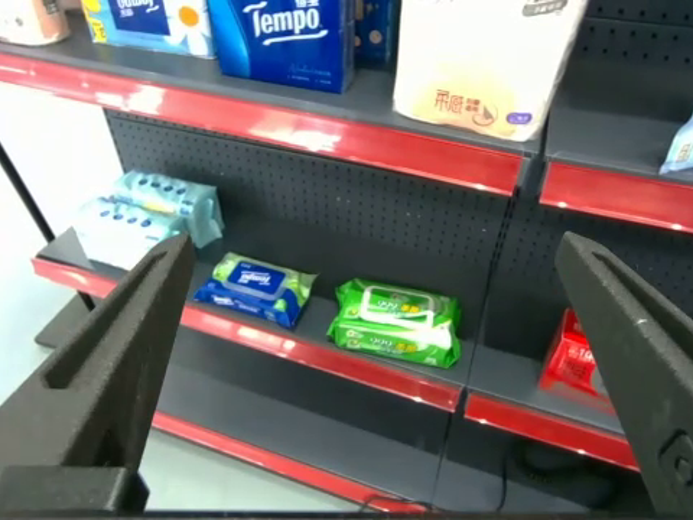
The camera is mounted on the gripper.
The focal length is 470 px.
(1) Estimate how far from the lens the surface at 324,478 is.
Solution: 934 mm
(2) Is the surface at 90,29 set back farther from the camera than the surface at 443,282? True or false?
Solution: false
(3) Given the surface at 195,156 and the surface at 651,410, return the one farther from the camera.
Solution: the surface at 195,156
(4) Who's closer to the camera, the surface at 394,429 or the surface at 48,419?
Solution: the surface at 48,419
